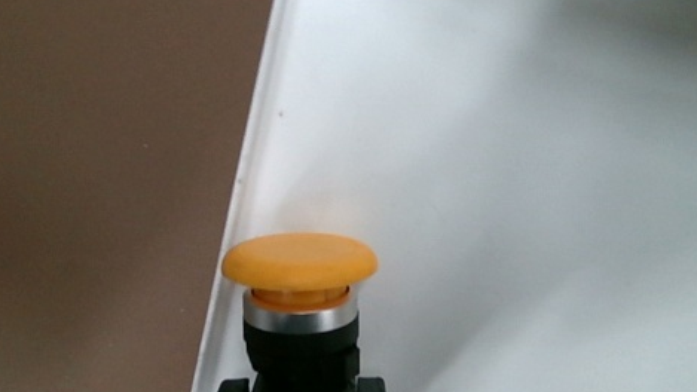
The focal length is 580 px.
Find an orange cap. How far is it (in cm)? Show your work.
Location: (300, 263)
Endpoints: (223, 272), (373, 272)
Apparent span = 373 - 223 = 150 px
Real span: about 3.6 cm
Distance from the camera = focal length * real span / apparent span = 580 * 3.6 / 150 = 13.9 cm
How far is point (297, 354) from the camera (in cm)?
13.3
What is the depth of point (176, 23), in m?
0.36
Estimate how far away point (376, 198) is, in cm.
16.7
